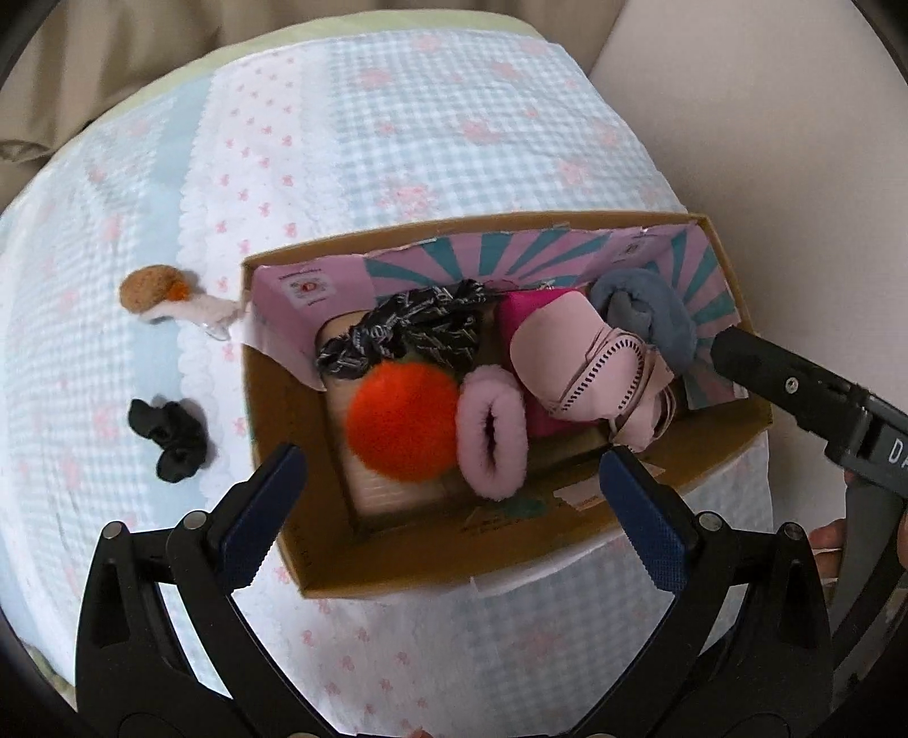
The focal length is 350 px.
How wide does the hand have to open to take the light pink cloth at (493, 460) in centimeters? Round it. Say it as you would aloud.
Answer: Four centimetres.
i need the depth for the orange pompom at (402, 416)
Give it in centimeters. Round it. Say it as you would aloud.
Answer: Nineteen centimetres.
